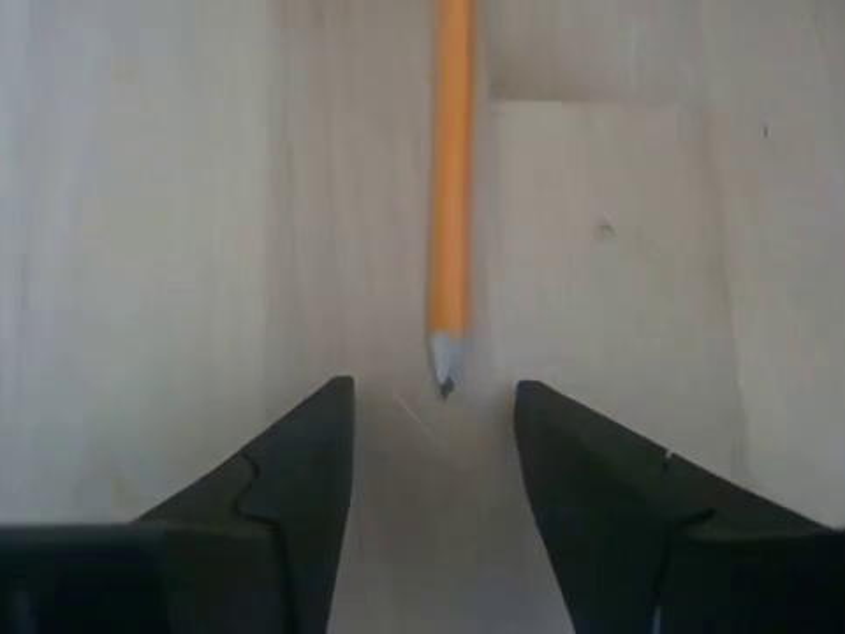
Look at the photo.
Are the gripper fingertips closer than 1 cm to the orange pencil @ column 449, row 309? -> no
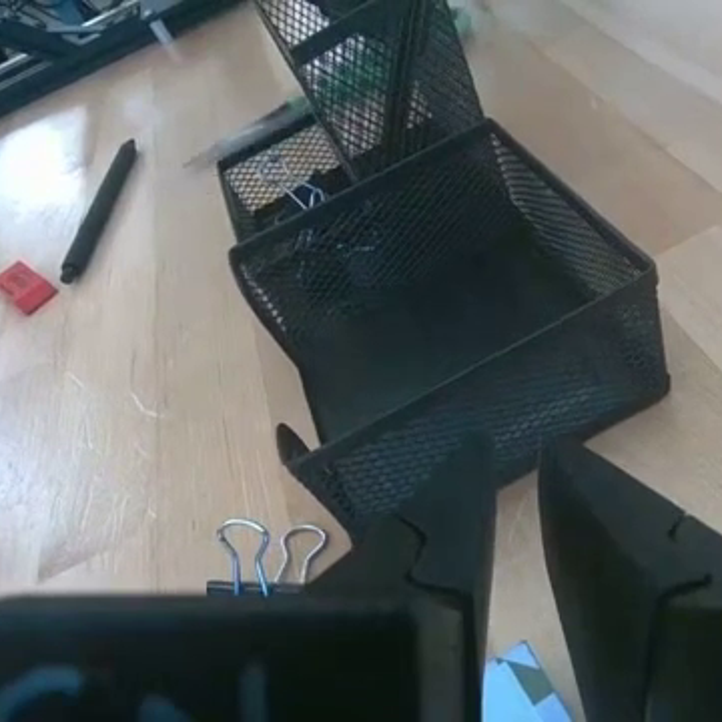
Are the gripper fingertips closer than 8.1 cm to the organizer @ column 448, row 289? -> no
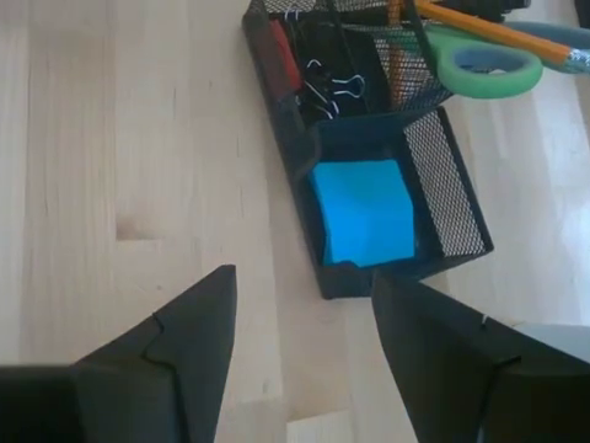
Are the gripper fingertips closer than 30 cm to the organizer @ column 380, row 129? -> yes
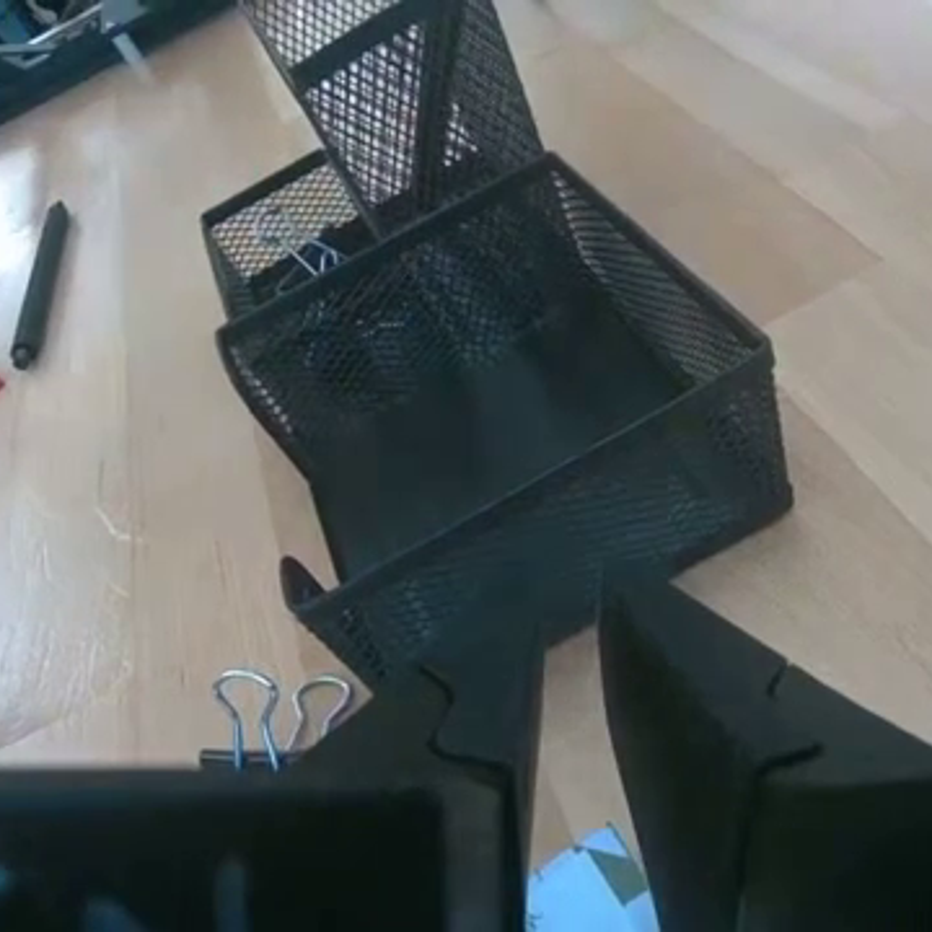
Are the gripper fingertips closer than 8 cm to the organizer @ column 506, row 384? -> no
